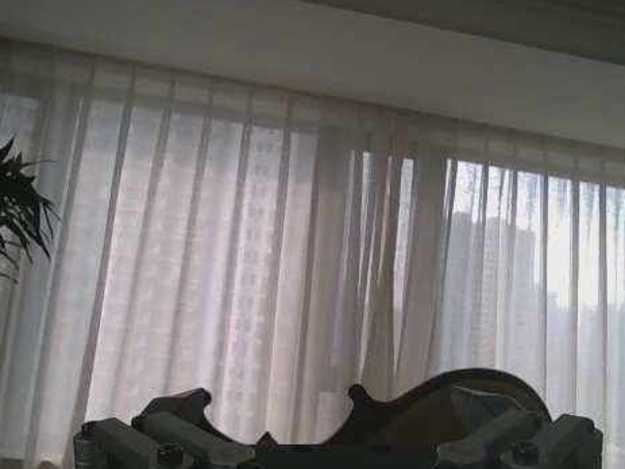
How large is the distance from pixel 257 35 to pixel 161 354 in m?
1.407

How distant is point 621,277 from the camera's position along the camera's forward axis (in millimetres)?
2869

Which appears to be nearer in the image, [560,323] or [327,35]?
[327,35]

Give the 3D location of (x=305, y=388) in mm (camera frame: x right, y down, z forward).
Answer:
(-31, 719, 2439)

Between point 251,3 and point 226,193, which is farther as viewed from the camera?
point 226,193

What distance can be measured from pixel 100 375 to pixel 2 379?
1.349 feet

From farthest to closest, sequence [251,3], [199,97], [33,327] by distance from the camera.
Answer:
[199,97] > [33,327] > [251,3]

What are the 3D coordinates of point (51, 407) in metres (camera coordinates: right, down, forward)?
(-1.130, 0.748, 2.224)

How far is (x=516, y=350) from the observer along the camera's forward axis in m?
2.683

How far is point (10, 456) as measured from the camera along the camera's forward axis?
2.161 meters

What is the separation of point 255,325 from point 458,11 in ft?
4.994

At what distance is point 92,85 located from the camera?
8.354 feet

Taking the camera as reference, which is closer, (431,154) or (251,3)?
(251,3)

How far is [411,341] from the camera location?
2.598 meters

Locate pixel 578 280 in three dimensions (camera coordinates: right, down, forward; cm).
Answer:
(140.7, 24.5, 281.9)

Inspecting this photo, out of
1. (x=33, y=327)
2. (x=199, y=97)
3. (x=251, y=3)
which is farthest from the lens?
(x=199, y=97)

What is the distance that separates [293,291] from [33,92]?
1528 millimetres

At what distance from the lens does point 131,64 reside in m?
2.575

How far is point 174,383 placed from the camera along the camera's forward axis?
2.331 meters

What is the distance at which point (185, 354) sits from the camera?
2.372m

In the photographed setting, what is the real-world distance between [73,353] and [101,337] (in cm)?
13.8

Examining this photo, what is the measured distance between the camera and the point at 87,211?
7.945ft

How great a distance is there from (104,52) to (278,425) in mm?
1844
